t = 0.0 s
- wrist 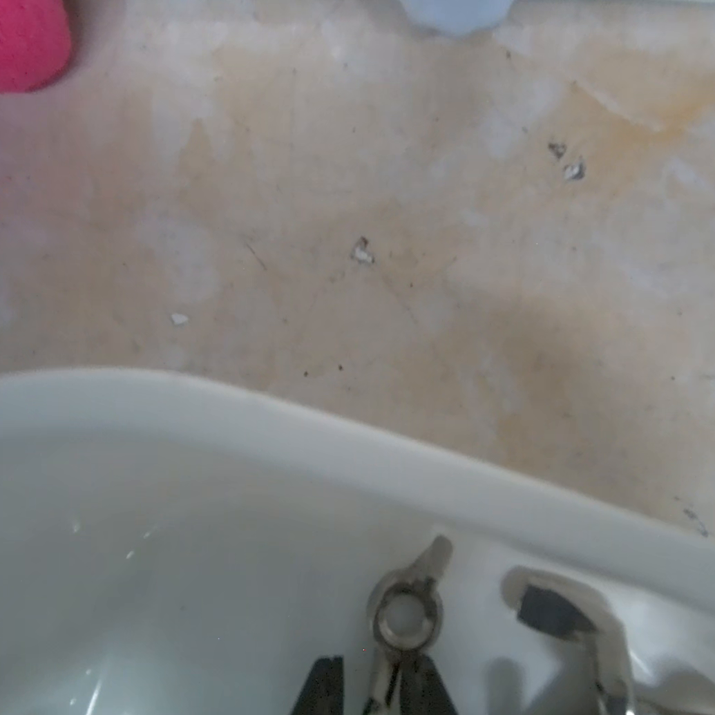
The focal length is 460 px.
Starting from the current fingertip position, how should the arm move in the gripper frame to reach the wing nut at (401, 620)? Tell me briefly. Approximately 0 centimeters to the right, 0 centimeters up and 1 centimeter forward.
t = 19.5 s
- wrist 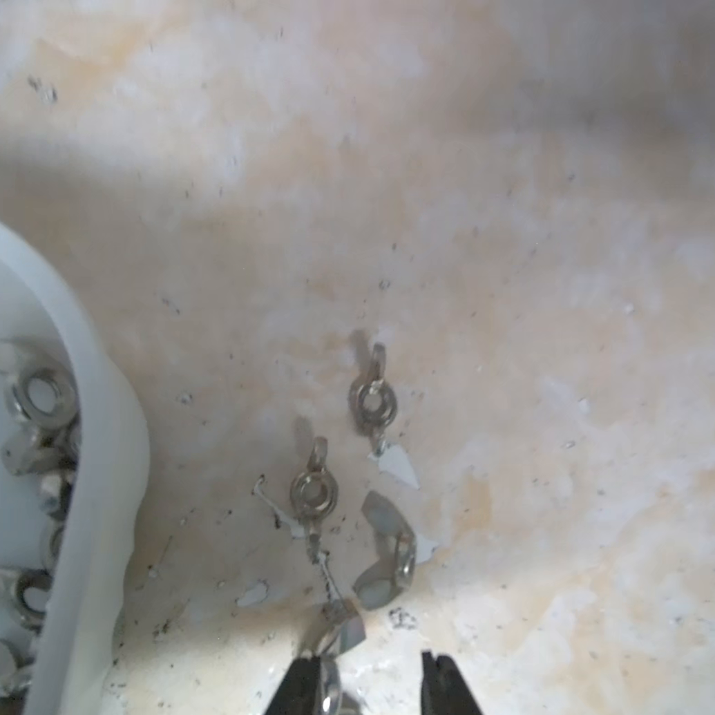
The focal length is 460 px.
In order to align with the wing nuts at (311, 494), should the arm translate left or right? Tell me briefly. I'd say left.
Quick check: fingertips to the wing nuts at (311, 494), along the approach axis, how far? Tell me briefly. 7 centimeters from the fingertips.
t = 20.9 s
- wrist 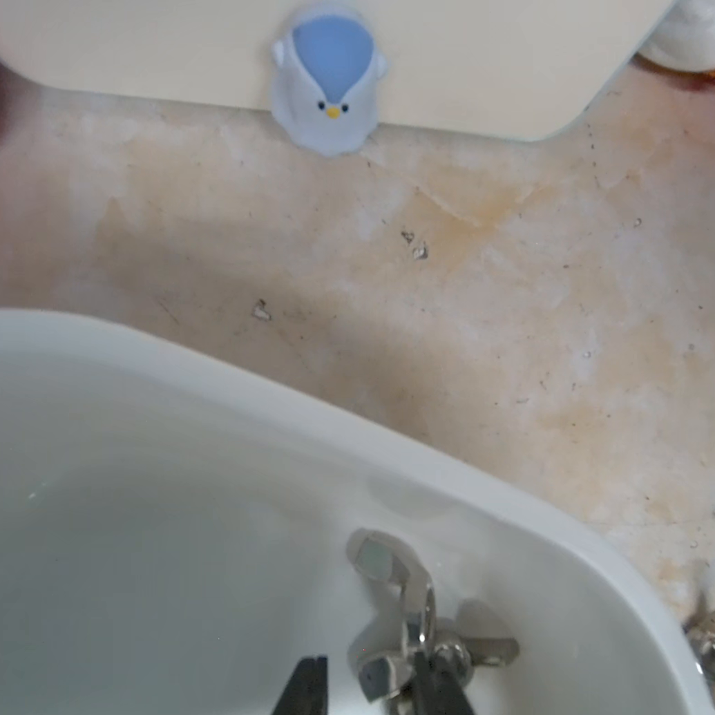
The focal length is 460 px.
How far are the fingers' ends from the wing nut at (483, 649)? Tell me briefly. approx 4 centimeters
